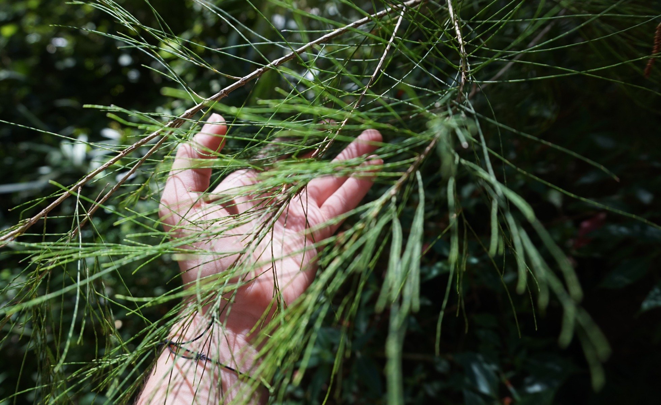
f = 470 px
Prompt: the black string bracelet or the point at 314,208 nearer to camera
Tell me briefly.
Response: The black string bracelet, it seems.

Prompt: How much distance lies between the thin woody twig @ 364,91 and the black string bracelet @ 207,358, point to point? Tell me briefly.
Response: 0.177 m or so.

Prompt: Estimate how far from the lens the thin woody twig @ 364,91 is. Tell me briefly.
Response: Roughly 0.277 m from the viewpoint.

